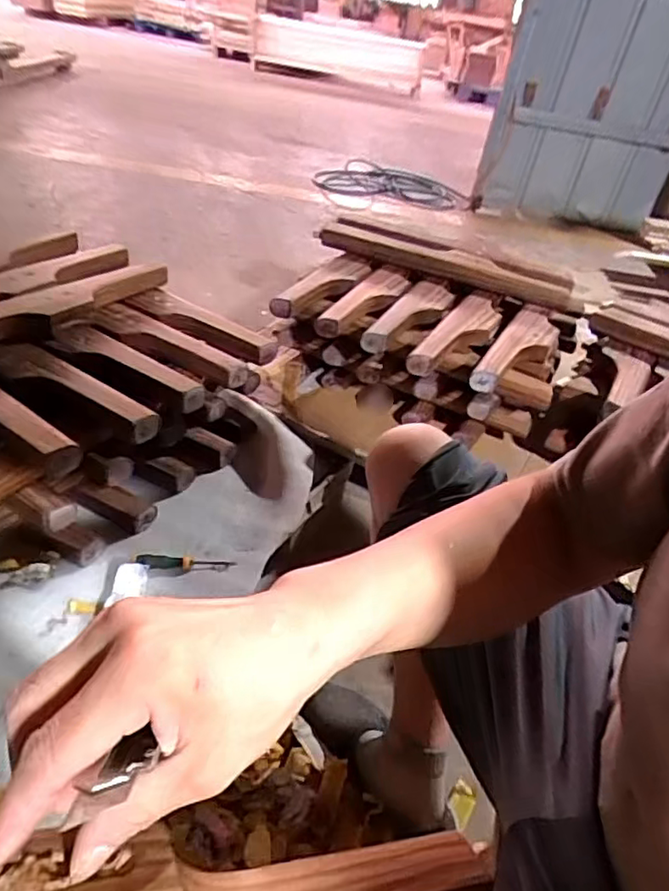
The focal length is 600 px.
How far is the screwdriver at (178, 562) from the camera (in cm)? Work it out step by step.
Opposite edges: (135, 558), (235, 565)
Physical span parallel to the image plane ≈ 13.7 cm
Span in pixels = √((235 − 135)² + (565 − 558)²) = 100 px
Depth = focal length × physical span / span in pixels = 600 × 13.7 / 100 = 82.2 cm
